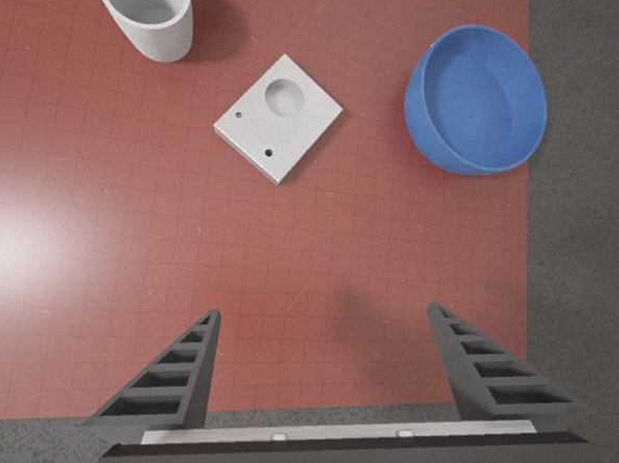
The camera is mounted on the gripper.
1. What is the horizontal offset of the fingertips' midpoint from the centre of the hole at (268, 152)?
3.9 in.
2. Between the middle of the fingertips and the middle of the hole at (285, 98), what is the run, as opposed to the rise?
5.5 in.
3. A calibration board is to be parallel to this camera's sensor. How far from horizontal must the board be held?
15°.
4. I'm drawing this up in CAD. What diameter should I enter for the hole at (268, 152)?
0.2 in.
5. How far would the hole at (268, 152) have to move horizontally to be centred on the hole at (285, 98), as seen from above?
1.8 in.
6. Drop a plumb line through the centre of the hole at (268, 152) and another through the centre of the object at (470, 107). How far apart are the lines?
7.2 in.
